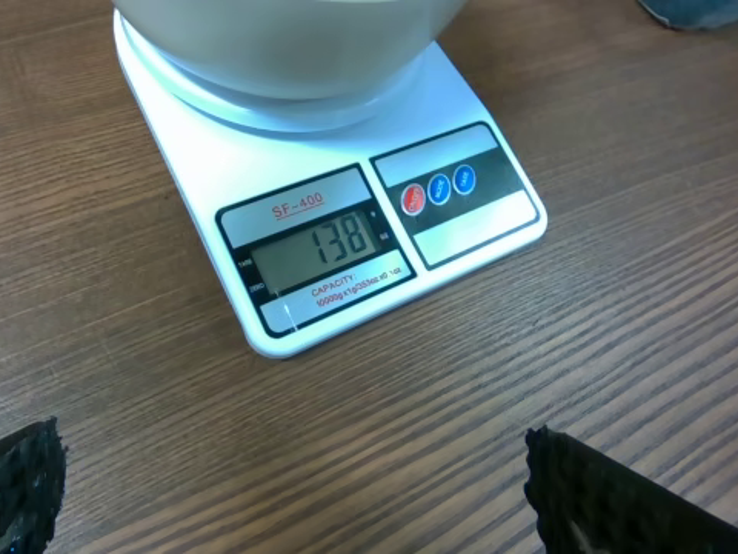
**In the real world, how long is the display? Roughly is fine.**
5cm.

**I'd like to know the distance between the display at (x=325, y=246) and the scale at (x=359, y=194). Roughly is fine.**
3cm.

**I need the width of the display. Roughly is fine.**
2cm.

